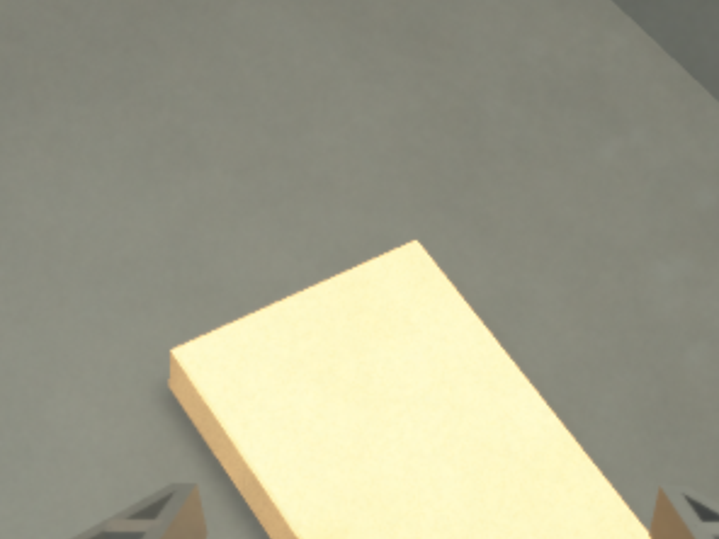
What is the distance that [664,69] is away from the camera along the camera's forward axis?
1.146 feet

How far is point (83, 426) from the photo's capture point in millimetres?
173

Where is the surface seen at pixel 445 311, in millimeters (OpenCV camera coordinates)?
(26, 13, 195)

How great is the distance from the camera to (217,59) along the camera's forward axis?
0.861 ft

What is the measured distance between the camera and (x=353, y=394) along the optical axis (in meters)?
0.172

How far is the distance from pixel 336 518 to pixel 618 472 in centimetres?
10.4

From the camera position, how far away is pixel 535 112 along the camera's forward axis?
0.299 metres

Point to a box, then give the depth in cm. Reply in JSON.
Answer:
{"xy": [414, 489], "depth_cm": 16.1}

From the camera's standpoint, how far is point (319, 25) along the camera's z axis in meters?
0.290

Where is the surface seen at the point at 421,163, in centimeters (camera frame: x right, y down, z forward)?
(2.4, -3.8, 26.1)

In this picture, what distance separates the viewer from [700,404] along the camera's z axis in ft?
0.756

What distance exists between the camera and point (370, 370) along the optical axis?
0.583ft
